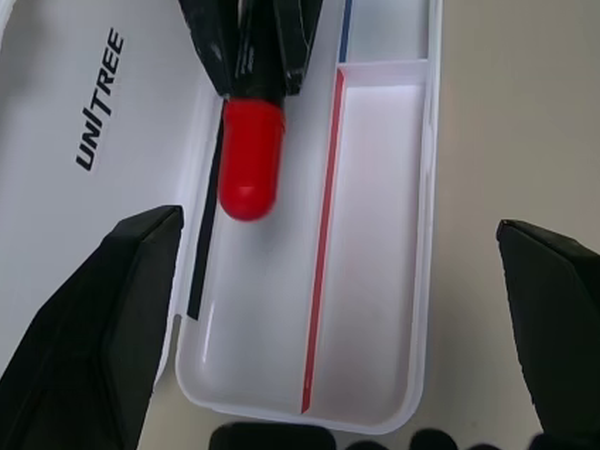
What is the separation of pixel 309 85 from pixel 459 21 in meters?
0.07

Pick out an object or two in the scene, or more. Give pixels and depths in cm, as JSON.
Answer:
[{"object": "open pencil case", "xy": [382, 251], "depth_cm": 20.1}]

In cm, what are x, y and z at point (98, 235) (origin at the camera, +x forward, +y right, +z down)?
(18.7, -6.8, 0.4)

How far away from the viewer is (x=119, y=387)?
85 mm

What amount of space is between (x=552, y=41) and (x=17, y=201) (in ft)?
0.65

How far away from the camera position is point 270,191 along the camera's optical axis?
161 millimetres

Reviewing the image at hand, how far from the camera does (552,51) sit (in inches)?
8.30

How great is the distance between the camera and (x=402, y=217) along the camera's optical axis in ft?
0.66

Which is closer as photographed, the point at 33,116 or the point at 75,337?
the point at 75,337

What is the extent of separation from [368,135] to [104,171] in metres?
0.10

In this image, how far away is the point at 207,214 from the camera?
21.9 cm

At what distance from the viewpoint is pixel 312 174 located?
0.22 m

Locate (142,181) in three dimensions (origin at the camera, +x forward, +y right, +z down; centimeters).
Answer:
(20.4, -5.8, -1.6)

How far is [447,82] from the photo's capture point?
21.9 centimetres

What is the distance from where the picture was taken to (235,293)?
211 millimetres

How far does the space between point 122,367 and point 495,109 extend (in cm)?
17.3

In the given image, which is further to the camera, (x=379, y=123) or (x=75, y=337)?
(x=379, y=123)

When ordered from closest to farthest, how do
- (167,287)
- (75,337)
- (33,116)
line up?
1. (75,337)
2. (167,287)
3. (33,116)
